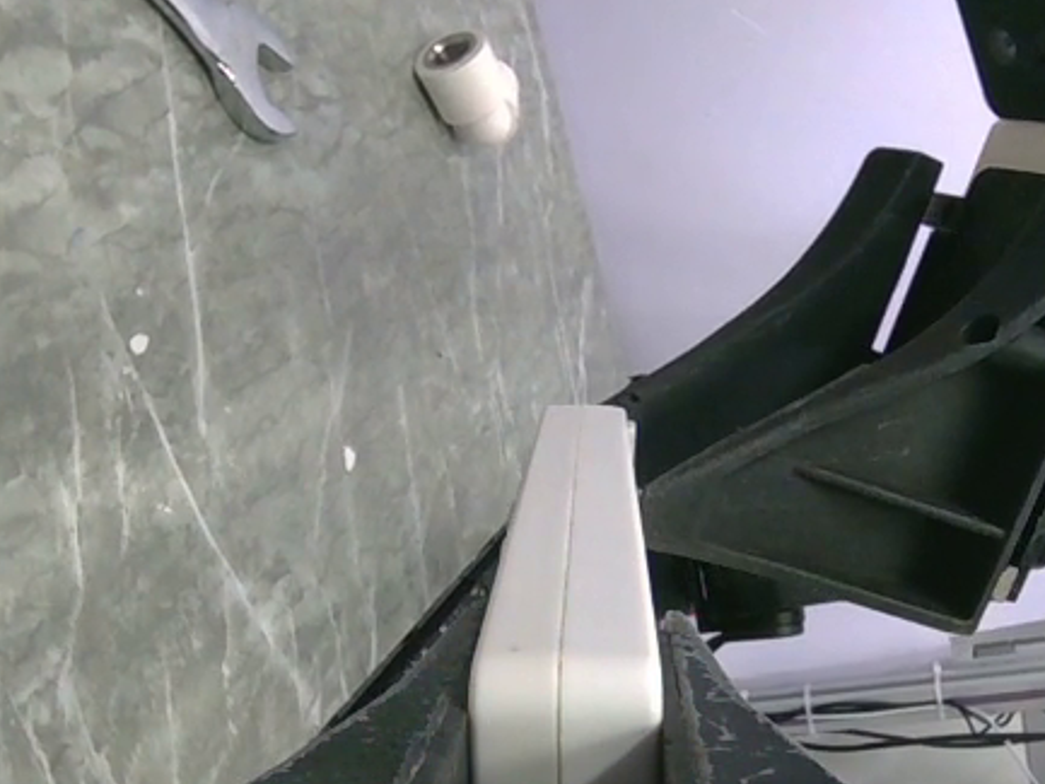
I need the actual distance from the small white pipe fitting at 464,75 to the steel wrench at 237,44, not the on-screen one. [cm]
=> About 17.0 centimeters
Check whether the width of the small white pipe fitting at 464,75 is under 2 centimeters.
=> No
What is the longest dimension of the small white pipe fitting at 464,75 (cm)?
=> About 5.7 centimeters
